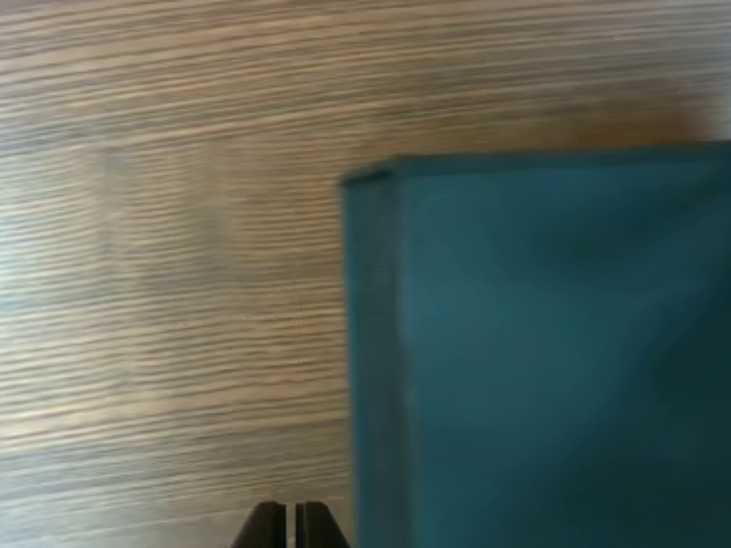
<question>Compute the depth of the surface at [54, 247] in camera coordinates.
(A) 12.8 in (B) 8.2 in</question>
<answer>(B) 8.2 in</answer>
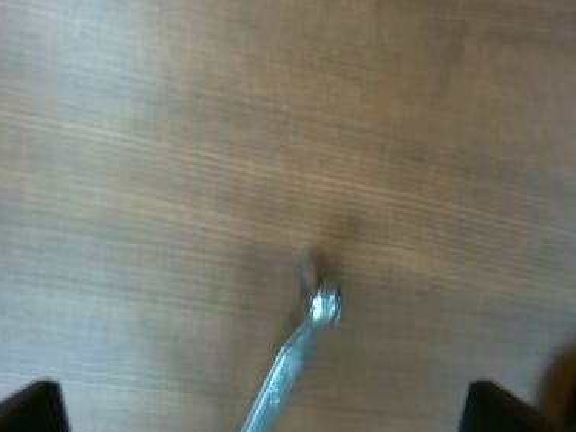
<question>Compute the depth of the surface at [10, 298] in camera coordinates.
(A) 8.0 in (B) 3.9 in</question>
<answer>(A) 8.0 in</answer>
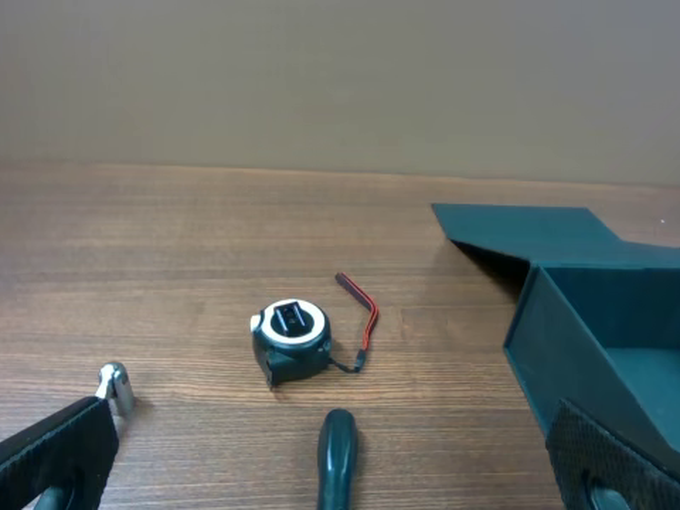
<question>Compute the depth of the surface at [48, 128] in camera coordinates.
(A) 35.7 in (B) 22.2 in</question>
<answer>(B) 22.2 in</answer>
